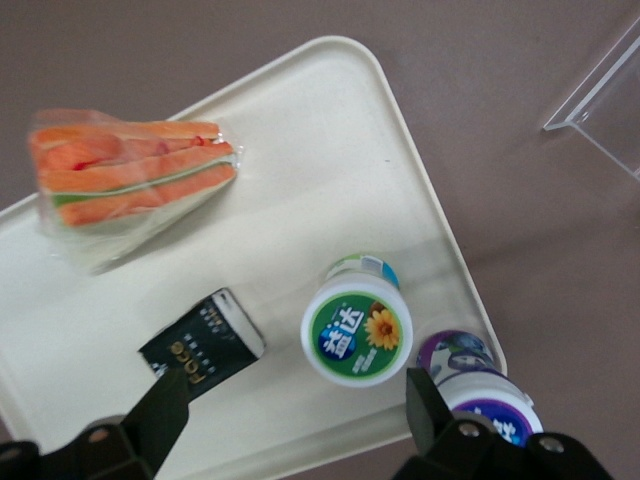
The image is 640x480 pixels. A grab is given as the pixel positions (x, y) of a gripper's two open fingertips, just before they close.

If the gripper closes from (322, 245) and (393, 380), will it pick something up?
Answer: Yes

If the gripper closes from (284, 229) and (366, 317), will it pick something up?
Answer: No

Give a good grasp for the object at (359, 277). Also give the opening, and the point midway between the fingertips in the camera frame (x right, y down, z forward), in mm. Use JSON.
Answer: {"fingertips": [[293, 305], [428, 323]], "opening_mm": 75, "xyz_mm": [19, 40, 213]}

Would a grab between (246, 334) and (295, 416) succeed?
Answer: No

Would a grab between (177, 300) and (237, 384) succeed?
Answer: Yes

